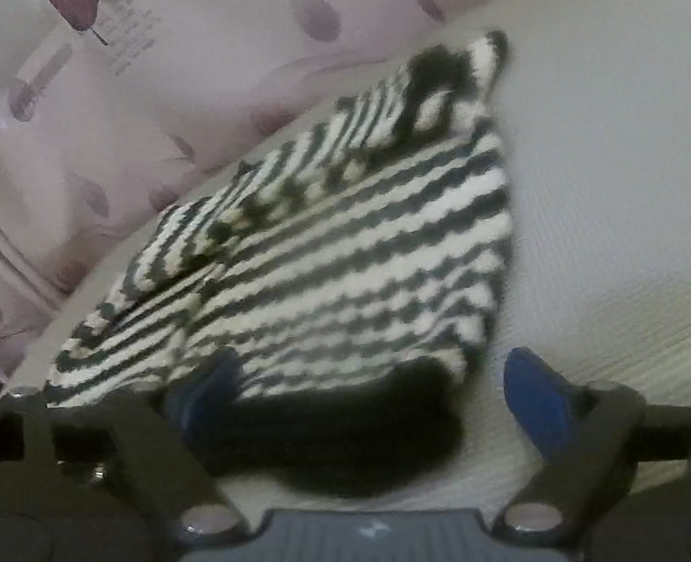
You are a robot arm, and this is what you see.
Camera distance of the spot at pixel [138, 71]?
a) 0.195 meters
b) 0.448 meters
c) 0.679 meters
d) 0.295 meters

c

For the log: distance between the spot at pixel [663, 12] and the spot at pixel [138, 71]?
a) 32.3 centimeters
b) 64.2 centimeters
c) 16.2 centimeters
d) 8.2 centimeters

b

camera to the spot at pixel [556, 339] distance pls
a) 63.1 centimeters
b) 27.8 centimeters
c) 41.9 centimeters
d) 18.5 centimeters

d

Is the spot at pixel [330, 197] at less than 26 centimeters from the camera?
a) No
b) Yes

a

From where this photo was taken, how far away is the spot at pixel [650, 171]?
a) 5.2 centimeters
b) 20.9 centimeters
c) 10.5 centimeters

b

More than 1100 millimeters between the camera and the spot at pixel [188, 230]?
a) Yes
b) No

b

